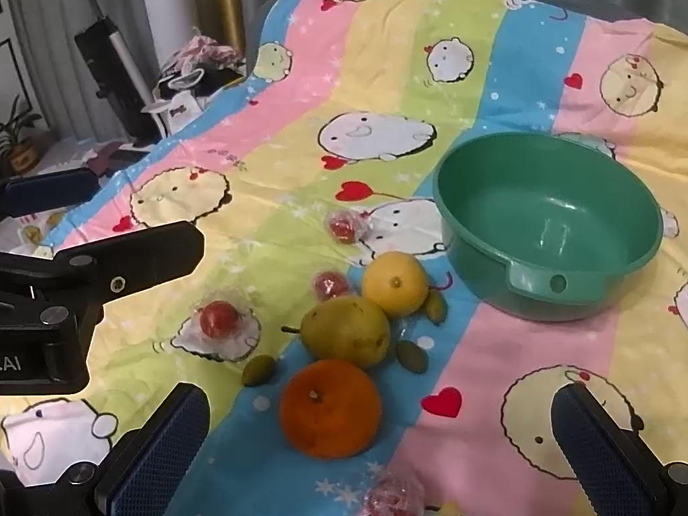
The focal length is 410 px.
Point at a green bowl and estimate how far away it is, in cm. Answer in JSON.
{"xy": [548, 222], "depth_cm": 39.9}
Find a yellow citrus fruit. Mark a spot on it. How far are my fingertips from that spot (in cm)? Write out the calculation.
Where the fingertips would meet: at (384, 380), depth ≈ 12.9 cm
Yellow citrus fruit: at (393, 282), depth ≈ 30.1 cm
Ahead = object depth − fingertip depth = 30.1 − 12.9 = 17.2 cm
Right of the fingertips ≈ 0.8 cm
Down from the fingertips ≈ -2.6 cm
Distance = √(ahead² + right² + down²) = √(17.2² + 0.8² + (-2.6)²) = 17.4 cm
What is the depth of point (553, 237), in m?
0.388
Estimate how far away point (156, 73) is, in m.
1.259
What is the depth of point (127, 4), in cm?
110.1
